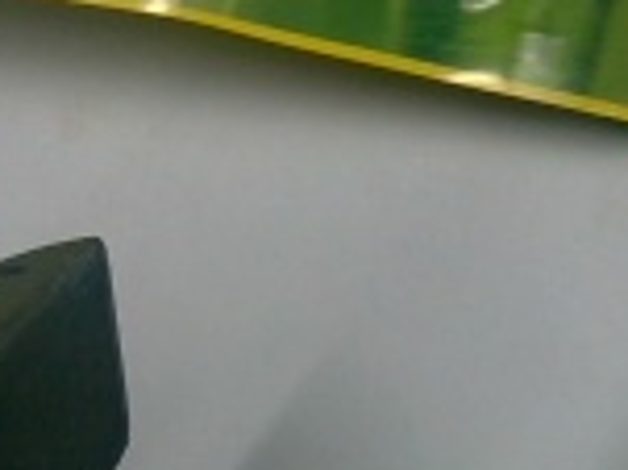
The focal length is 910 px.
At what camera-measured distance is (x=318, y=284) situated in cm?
13.7

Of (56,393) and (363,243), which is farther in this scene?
(363,243)

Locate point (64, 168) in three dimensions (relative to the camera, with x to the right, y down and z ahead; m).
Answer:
(-0.039, -0.010, 0.151)

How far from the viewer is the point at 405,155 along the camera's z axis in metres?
0.153

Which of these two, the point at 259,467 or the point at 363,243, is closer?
the point at 259,467

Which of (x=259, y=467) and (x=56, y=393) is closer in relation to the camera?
(x=56, y=393)

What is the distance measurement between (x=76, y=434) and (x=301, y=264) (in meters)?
0.057

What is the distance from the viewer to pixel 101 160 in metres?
0.152

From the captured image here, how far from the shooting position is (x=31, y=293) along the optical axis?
0.087 metres

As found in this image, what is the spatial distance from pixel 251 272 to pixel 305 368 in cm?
1.8

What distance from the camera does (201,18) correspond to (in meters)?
0.155

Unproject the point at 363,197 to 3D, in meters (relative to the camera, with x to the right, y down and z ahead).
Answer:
(0.008, -0.006, 0.147)

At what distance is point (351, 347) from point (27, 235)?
5.2 cm

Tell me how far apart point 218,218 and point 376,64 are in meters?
0.038

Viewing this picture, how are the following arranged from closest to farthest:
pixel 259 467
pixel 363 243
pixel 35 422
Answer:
pixel 35 422 → pixel 259 467 → pixel 363 243

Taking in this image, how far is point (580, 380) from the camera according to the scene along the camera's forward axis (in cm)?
12.7

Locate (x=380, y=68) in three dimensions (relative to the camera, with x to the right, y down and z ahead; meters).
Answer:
(0.012, -0.029, 0.166)

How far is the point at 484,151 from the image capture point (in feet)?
0.505

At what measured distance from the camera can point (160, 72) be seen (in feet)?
0.539

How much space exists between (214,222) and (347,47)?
37mm

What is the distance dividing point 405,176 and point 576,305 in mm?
36

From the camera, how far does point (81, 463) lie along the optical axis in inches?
3.54

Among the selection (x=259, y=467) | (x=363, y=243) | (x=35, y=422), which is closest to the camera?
(x=35, y=422)
